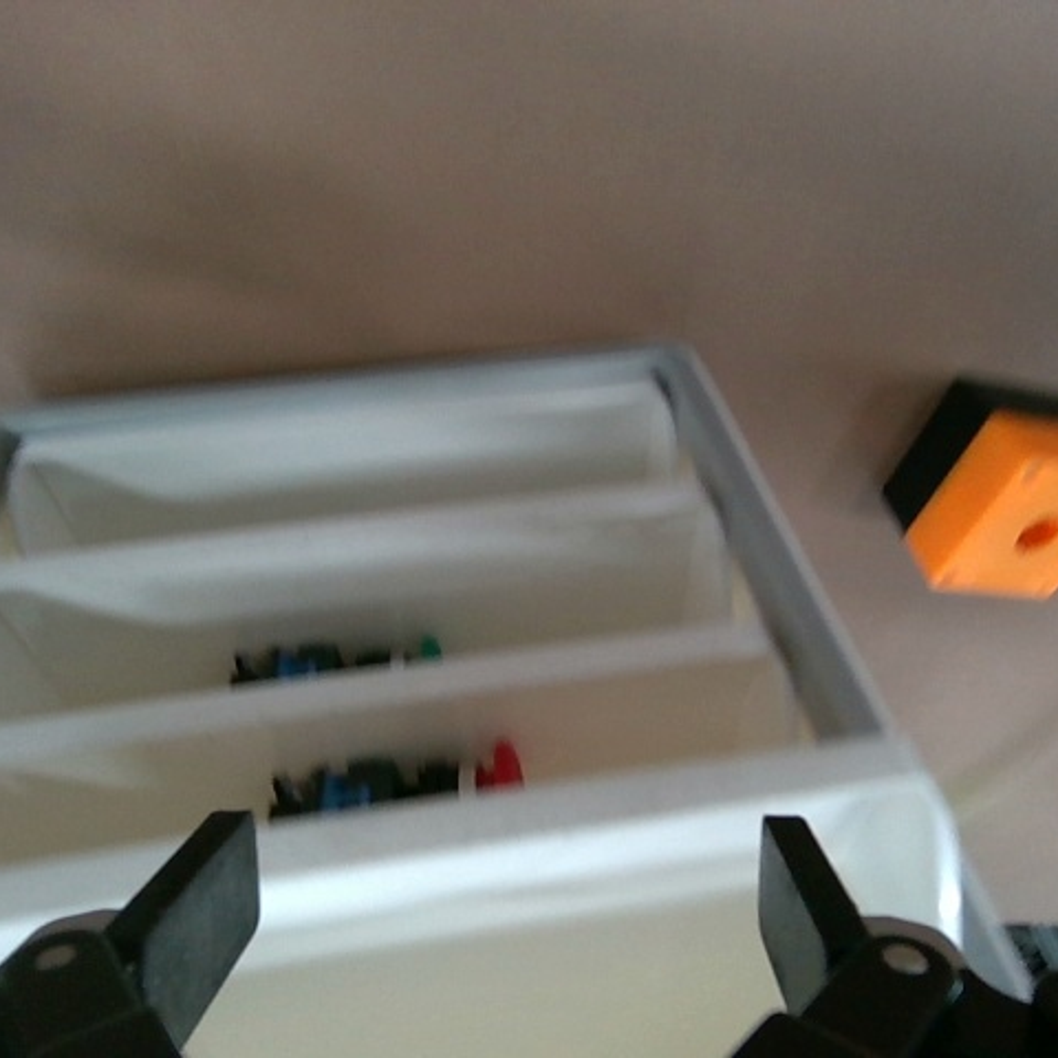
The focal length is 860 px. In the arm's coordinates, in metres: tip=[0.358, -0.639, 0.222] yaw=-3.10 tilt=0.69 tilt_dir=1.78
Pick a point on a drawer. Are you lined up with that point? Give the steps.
Drawer: at (404, 904)
Spot straight below the gripper: (446, 291)
Error right in the image ≈ -0.026 m
Error up in the image ≈ -0.039 m
Image right, in the arm's axes = (cos(yaw), sin(yaw)) = (cos(-3.10), sin(-3.10)) = (-0.999, -0.042)
Image up, in the arm's axes = (-sin(yaw), cos(yaw)) = (0.042, -0.999)
Move = error right * image right + error up * image up = -0.026 * (-0.999, -0.042) + (-0.039) * (0.042, -0.999) = (0.024, 0.040) m
Goal = tip + move = (0.358, -0.639) + (0.024, 0.040) = (0.382, -0.599) m
Distance to move = sqrt(0.024^2 + 0.040^2) = 0.047 m
Lined up (within 0.02 m)? 0.047 >= 0.02, so no
